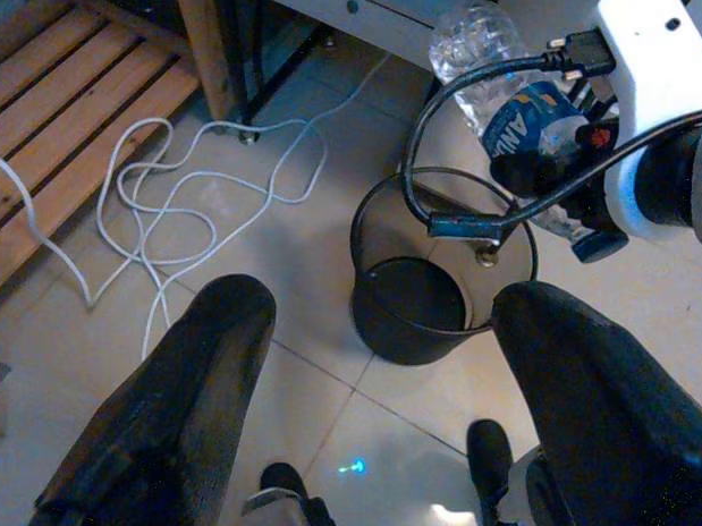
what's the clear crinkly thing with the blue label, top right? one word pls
Bottle
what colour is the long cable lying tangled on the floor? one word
White
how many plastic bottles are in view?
Just one
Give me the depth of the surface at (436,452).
Its depth is about 72.6 cm.
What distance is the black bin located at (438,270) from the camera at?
The camera is 83.6 cm from the black bin located at (438,270).
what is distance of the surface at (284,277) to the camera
Approximately 83.3 cm.
